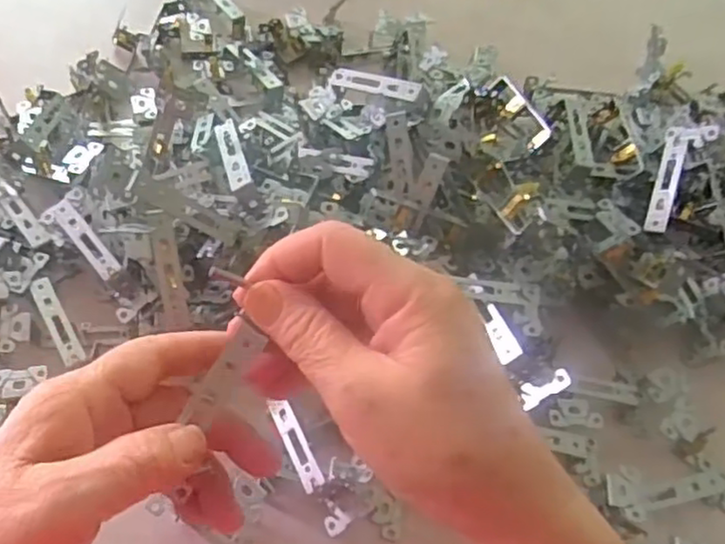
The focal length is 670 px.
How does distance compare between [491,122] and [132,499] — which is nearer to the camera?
[132,499]

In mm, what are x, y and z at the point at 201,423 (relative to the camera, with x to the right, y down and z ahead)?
(-67, 63, 269)

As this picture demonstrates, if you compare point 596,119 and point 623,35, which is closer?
point 596,119

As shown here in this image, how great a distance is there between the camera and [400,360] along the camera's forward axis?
0.807ft

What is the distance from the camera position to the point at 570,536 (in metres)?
0.24

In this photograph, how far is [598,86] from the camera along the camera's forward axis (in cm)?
63.3

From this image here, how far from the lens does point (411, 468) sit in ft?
0.77

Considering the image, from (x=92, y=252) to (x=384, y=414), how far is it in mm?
252

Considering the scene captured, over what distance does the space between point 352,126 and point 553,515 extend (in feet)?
1.04

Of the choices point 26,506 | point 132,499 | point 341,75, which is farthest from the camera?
point 341,75

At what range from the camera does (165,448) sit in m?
0.24

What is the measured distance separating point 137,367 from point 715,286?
40.1 cm

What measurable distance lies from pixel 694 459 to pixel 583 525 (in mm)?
260

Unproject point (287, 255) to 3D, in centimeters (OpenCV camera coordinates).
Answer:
(-3.1, -0.6, 26.9)

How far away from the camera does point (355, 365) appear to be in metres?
0.25

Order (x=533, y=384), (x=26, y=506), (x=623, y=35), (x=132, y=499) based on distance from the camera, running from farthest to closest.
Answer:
(x=623, y=35)
(x=533, y=384)
(x=132, y=499)
(x=26, y=506)

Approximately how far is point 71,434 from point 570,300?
0.38m

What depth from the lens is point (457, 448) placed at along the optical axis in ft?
0.75

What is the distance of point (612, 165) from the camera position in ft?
1.77

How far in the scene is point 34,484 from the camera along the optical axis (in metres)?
0.22

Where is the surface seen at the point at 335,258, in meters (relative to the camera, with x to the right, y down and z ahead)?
(-0.012, -0.005, 0.265)

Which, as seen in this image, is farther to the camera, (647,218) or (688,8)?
(688,8)

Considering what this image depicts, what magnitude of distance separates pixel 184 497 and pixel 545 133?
36.5 centimetres
